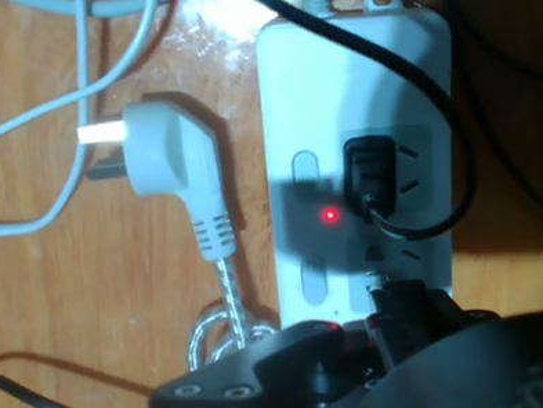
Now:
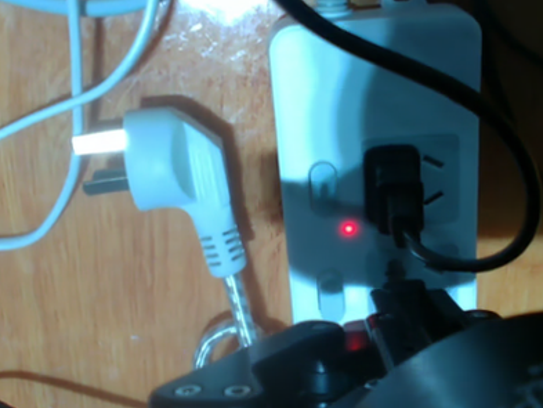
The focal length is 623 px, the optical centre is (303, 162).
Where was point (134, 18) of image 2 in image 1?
[136, 19]
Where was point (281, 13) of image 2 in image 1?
[270, 16]
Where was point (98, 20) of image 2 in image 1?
[105, 21]
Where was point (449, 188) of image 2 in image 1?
[423, 178]
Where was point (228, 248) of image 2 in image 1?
[218, 233]
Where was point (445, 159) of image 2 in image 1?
[419, 150]
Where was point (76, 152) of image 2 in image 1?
[81, 142]
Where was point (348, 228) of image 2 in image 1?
[330, 215]
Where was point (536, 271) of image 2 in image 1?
[515, 267]
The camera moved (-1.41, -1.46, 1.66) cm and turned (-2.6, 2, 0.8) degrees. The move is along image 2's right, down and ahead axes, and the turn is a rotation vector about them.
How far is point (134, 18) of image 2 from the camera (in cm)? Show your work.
Match in image 1: (136, 19)
Lens distortion: small
With the camera's turn undone = (136, 19) rotated by (2.6, -2, -0.8) degrees = (108, -10)
Parallax in y = -10 - 18 = -28 px
Pixels from centre = -10 - 162 = -172 px
Depth = (focal length · move down - pixels from centre · move ahead) / parallax = (623 · (-1.46) - (-172) · 1.66) / (-28) = (-909.58 - (-285.52)) / (-28) = -624.06 / (-28) = 22.3 cm
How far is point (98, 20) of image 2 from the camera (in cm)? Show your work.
Match in image 1: (105, 21)
Lens distortion: small
With the camera's turn undone = (105, 21) rotated by (2.6, -2, -0.8) degrees = (76, -8)
Parallax in y = -8 - 20 = -28 px
Pixels from centre = -8 - 162 = -170 px
Depth = (focal length · move down - pixels from centre · move ahead) / parallax = (623 · (-1.46) - (-170) · 1.66) / (-28) = (-909.58 - (-282.2)) / (-28) = -627.38 / (-28) = 22.4 cm
